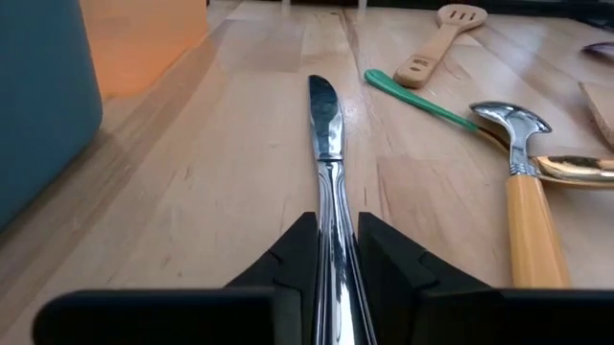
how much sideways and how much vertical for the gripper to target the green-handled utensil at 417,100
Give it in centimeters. right by 7.1 centimetres, then up by 2.9 centimetres
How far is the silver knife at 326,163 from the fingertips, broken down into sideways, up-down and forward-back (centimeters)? left by 0.1 centimetres, then up by 0.4 centimetres, then forward by 6.3 centimetres
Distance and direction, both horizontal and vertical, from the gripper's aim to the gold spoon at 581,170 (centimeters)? right by 12.5 centimetres, then up by 0.6 centimetres
